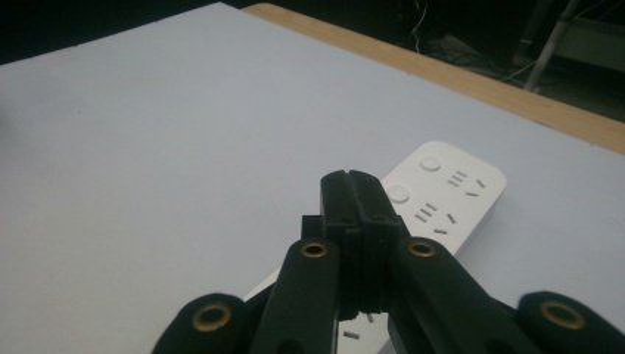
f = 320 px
**How far does the camera sit from pixel (241, 250)?
(A) 7.1 cm (B) 12.6 cm (C) 22.4 cm**
C

**Estimate, in the real 3D scene, the distance from the power strip located at (450, 193) to pixel (389, 121).
(A) 1.9 cm (B) 13.1 cm (C) 6.8 cm (D) 3.6 cm**
B

**Find the depth of the power strip located at (450, 193).
(A) 47.7 cm (B) 22.0 cm (C) 103.3 cm**
B

**Looking at this photo, is pixel (497, 286) or pixel (389, 121) farther from where the picture was taken?
(A) pixel (389, 121) (B) pixel (497, 286)**
A

**Measure how far pixel (241, 250) and pixel (456, 40) are from each other.
(A) 209.0 cm (B) 141.1 cm**
A

**closest to cam between pixel (543, 27) and pixel (456, 40)?
(A) pixel (543, 27) (B) pixel (456, 40)**
A

